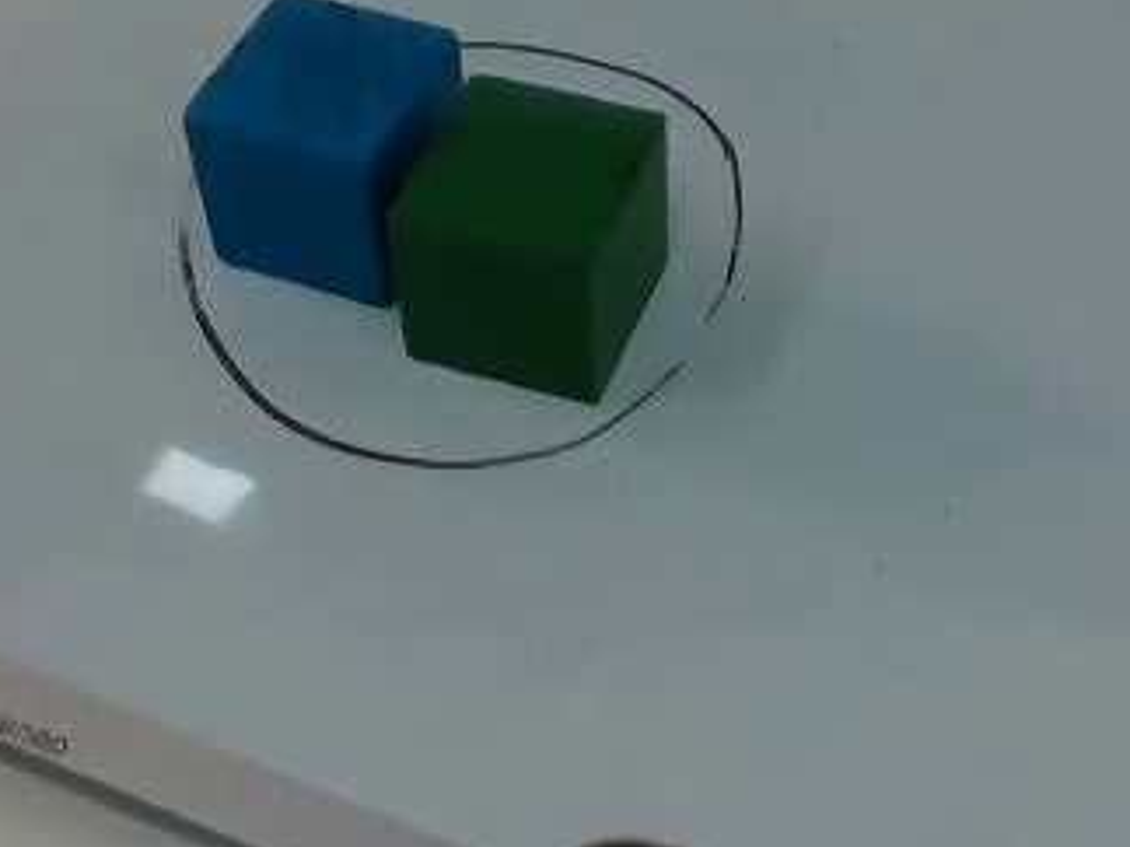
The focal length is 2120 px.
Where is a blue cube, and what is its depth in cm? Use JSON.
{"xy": [309, 127], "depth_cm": 49.1}
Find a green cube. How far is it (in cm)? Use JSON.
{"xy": [530, 225], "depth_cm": 46.7}
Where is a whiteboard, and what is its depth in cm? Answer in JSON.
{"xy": [1065, 593], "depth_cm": 45.6}
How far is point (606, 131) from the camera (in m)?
0.485
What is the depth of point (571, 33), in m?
0.590
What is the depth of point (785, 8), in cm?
59.1
